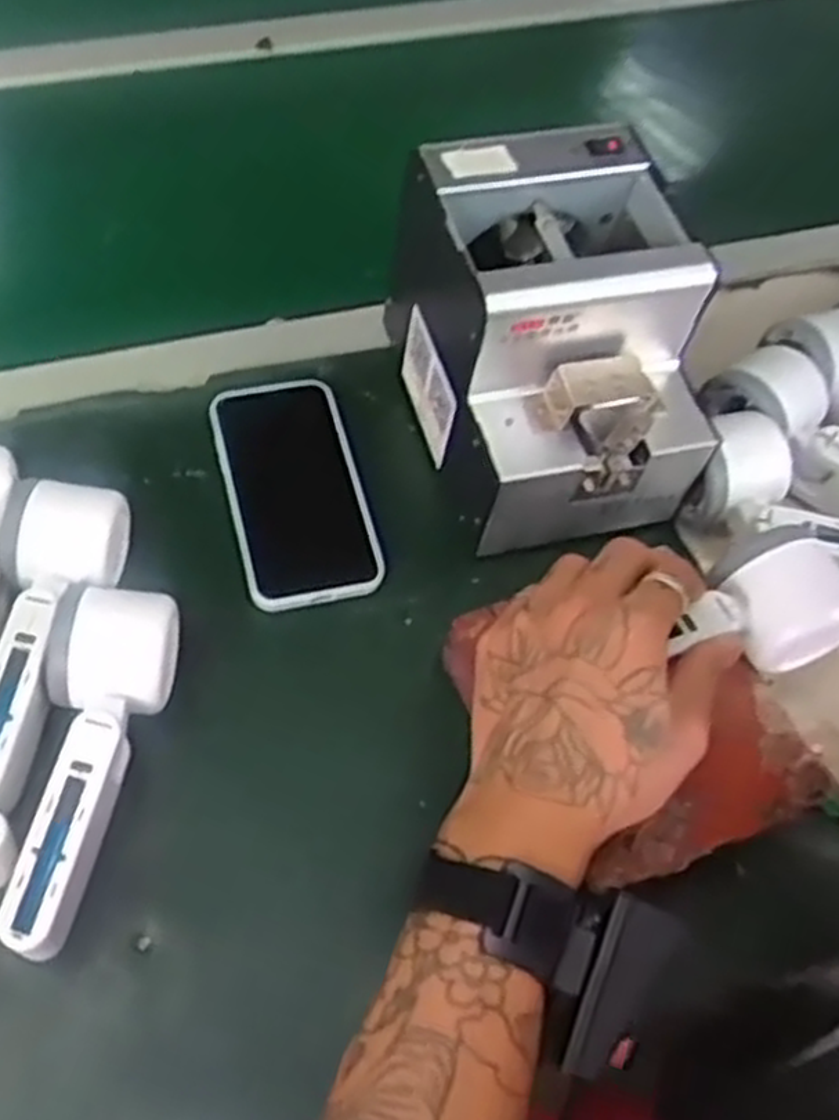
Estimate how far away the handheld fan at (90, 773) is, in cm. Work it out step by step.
Edge pixels: (148, 592), (2, 945)
Real span ≈ 17.7 cm
Apparent span = √((148 − 2)² + (945 − 592)²) = 382 px
Focal length ≈ 1020 px
Depth = focal length × real span ÷ apparent span = 1020 × 17.7 ÷ 382 = 47.3 cm
